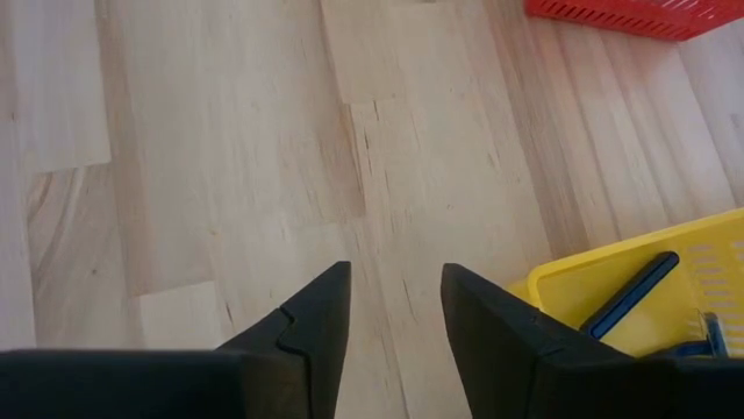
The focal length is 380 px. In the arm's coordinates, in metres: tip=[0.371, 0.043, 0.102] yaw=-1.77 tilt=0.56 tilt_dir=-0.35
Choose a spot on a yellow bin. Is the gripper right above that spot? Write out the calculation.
Yellow bin: pixel (570, 285)
Going straight down, the gripper lands at: (369, 281)
Gap right in the picture ≈ 0.123 m
Gap up in the picture ≈ -0.004 m
Picture right, in the arm's axes = (cos(yaw), sin(yaw)) = (cos(-1.77), sin(-1.77)) = (-0.198, -0.980)
Picture up, in the arm's axes = (-sin(yaw), cos(yaw)) = (0.980, -0.198)
Move = gap right × picture right + gap up × picture up = 0.123 × (-0.198, -0.980) + (-0.004) × (0.980, -0.198) = (-0.028, -0.120) m
Target = tip + move = (0.371, 0.043) + (-0.028, -0.120) = (0.343, -0.077) m
Distance to move = √((-0.028)² + (-0.120)²) = 0.123 m
Lined up (within 0.02 m)? 0.123 ≥ 0.02, so no
